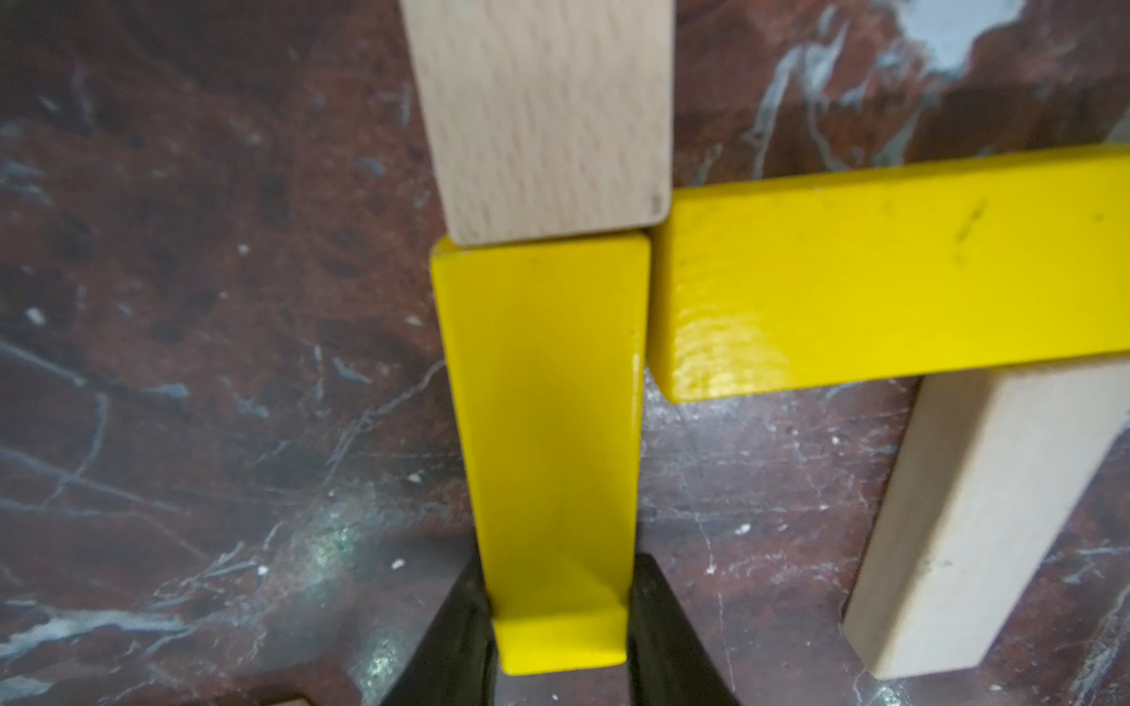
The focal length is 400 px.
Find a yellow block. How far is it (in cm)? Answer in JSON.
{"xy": [543, 307], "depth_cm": 5.5}
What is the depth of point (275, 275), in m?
0.065
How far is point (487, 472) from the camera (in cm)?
6.6
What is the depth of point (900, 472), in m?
0.091
